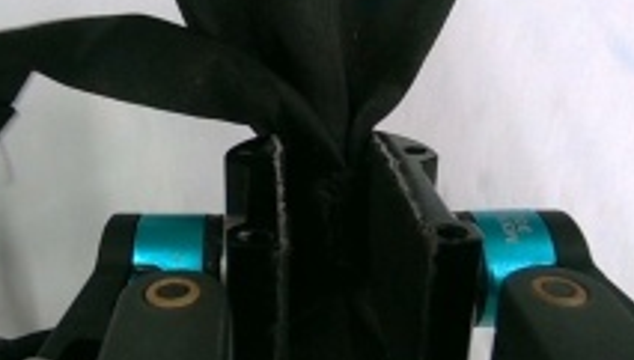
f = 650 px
[request] Point 46,7 is how far from point 171,287?
Options: 8.9 centimetres | 3.2 centimetres | 14.8 centimetres | 5.3 centimetres
[reply] 14.8 centimetres
[request] Point 632,123 is how far from point 492,87?
Options: 4.1 centimetres | 6.9 centimetres
[reply] 4.1 centimetres
[request] Point 263,99 is how far from point 221,278?
Options: 20.7 centimetres | 2.9 centimetres | 5.6 centimetres | 10.8 centimetres
[reply] 2.9 centimetres
[request] Tell me the distance between the camera and point 171,287.
Options: 2.4 centimetres | 7.1 centimetres | 4.1 centimetres
[reply] 7.1 centimetres
